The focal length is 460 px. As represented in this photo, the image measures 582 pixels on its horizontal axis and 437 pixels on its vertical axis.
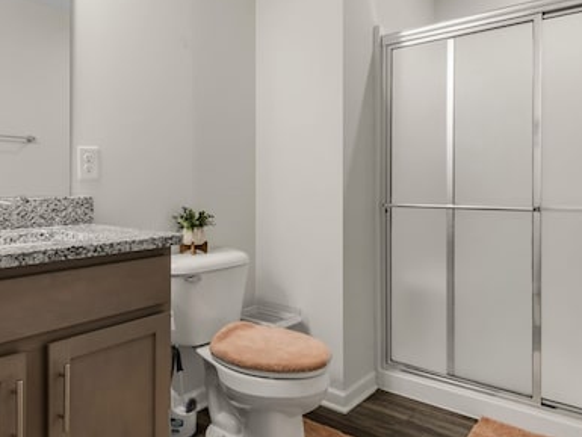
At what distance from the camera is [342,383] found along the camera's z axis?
2237mm

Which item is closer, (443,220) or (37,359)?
(37,359)

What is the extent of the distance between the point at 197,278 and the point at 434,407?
1317 millimetres

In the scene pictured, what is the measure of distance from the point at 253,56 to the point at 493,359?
1.92 metres

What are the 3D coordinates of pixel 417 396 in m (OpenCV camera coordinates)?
(0.63, 0.87, 2.36)

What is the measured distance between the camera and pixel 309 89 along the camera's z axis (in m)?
2.26

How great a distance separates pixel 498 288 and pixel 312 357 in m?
1.04

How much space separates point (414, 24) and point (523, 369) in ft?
6.67

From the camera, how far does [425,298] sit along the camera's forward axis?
239 centimetres

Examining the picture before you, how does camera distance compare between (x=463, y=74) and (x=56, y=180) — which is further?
(x=463, y=74)

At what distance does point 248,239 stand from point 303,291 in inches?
15.7

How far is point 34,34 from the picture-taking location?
158cm

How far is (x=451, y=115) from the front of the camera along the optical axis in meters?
2.23

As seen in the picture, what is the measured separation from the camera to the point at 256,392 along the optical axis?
1637 millimetres

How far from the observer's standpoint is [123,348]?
4.20ft

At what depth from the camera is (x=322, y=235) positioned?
226cm

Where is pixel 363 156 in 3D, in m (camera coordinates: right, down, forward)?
(0.37, -0.32, 2.33)

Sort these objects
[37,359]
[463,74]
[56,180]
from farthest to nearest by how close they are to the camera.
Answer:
1. [463,74]
2. [56,180]
3. [37,359]

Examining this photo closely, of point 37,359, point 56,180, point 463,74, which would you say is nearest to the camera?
point 37,359

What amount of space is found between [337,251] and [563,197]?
1.00 m

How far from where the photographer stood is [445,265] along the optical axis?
7.63 ft

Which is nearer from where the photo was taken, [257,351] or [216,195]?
[257,351]

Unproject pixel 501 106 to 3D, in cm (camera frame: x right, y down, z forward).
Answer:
(97, -52, 210)
